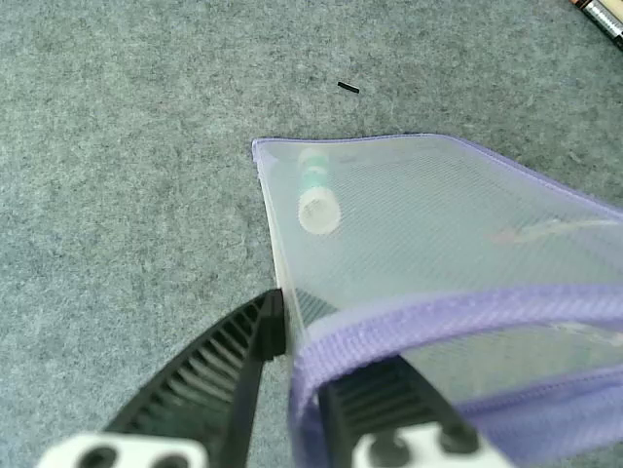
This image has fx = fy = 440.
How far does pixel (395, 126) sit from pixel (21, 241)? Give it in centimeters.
25.0 cm

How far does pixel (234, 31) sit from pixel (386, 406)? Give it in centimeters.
27.2 cm

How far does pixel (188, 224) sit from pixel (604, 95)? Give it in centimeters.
28.6 cm

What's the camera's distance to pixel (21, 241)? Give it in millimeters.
280 mm

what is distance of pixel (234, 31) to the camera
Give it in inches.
11.5 in

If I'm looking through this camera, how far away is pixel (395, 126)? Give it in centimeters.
28.7 cm

